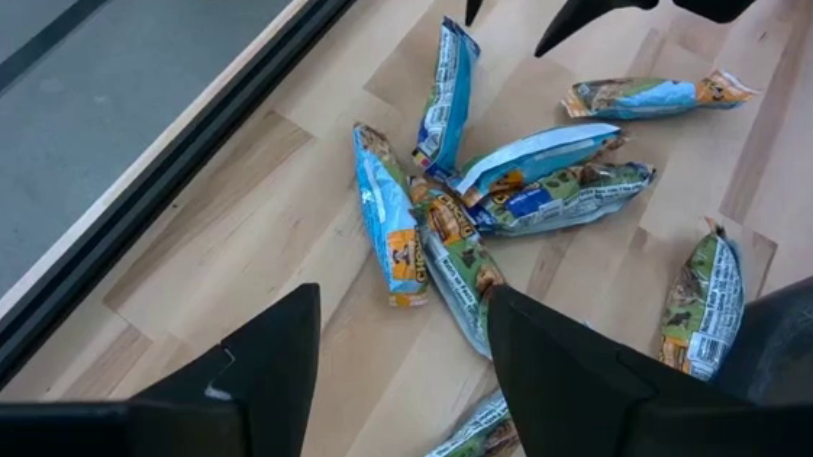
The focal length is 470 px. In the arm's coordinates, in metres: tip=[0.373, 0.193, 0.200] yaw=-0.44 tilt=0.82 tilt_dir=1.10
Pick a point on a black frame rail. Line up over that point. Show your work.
Black frame rail: pixel (7, 346)
Going straight down, the gripper lands at: (369, 399)
Offset right in the image ≈ -0.208 m
Offset up in the image ≈ 0.025 m
Image right, in the arm's axes = (cos(yaw), sin(yaw)) = (cos(-0.44), sin(-0.44)) = (0.905, -0.426)
Image up, in the arm's axes = (-sin(yaw), cos(yaw)) = (0.426, 0.905)
Move = offset right × image right + offset up × image up = -0.208 × (0.905, -0.426) + 0.025 × (0.426, 0.905) = (-0.178, 0.111) m
Goal = tip + move = (0.373, 0.193) + (-0.178, 0.111) = (0.195, 0.304) m
Distance to move = √((-0.178)² + 0.111²) = 0.210 m
Lined up already (within 0.02 m)? 0.210 ≥ 0.02, so no
